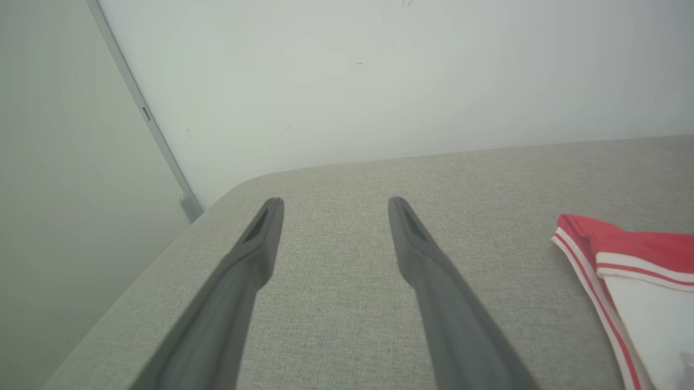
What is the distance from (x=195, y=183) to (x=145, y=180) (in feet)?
0.505

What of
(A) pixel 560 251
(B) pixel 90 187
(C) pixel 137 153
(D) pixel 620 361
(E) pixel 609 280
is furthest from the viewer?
(C) pixel 137 153

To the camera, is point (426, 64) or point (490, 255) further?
point (426, 64)

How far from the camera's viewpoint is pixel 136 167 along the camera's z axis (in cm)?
71.0

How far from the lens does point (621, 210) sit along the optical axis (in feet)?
0.850

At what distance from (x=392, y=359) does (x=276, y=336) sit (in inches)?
3.90

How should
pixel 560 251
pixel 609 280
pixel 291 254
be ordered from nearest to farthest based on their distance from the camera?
1. pixel 609 280
2. pixel 560 251
3. pixel 291 254

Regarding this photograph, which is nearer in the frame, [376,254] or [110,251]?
[376,254]

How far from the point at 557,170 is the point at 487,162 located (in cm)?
9.0

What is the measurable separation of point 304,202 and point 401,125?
343mm

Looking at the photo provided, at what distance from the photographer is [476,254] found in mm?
251

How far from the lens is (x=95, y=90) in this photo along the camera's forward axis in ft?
1.986

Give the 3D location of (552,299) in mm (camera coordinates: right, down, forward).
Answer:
(160, 89, 201)

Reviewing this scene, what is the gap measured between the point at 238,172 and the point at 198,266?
1.700 ft

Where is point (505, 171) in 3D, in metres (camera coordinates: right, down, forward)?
(0.220, -0.020, 0.368)

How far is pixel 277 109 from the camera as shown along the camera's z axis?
2.207 feet

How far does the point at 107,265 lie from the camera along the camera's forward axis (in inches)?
24.68

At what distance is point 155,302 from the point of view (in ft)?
0.962

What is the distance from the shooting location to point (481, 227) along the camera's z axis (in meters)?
0.280

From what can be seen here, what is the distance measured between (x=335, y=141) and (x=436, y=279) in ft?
2.080

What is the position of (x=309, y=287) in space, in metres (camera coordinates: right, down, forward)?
(-0.037, 0.099, 0.258)

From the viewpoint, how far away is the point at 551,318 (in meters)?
0.190

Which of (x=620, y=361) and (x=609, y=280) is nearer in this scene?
(x=620, y=361)
